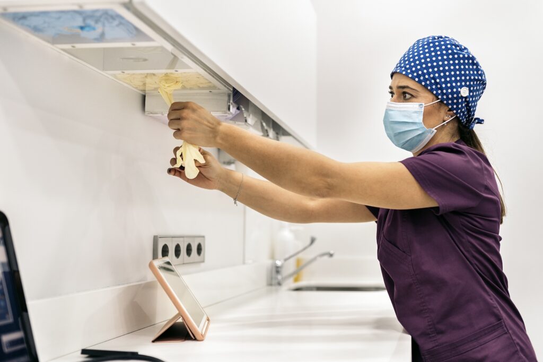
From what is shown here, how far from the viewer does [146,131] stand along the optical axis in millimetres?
1306

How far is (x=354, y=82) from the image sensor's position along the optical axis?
2525mm

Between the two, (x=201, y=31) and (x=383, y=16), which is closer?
(x=201, y=31)

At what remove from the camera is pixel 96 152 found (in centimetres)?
108

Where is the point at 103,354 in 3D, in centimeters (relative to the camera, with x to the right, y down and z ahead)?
(-31, 31, 91)

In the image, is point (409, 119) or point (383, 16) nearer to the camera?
point (409, 119)

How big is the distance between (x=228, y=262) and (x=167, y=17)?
1238 millimetres

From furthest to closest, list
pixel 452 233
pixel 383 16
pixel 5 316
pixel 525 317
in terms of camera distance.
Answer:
pixel 383 16 > pixel 525 317 > pixel 452 233 > pixel 5 316

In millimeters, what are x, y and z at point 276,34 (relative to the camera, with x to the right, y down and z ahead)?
(14, -412, 1400)

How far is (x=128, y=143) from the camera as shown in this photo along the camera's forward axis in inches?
47.8

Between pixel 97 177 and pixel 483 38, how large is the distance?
6.27 feet

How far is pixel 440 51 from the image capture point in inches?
47.0

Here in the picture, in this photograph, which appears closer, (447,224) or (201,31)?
(201,31)

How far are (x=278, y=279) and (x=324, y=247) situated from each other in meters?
0.39

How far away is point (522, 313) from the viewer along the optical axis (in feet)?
6.93

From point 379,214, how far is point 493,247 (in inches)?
11.8

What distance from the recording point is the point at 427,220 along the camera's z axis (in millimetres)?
1115

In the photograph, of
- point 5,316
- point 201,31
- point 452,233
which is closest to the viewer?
point 5,316

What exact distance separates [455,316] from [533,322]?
1.29 m

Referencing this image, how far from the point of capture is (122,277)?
1.17 m

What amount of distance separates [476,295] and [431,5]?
5.79 feet

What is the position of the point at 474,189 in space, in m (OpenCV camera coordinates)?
(0.42, 0.02, 1.04)

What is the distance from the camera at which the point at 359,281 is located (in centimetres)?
236
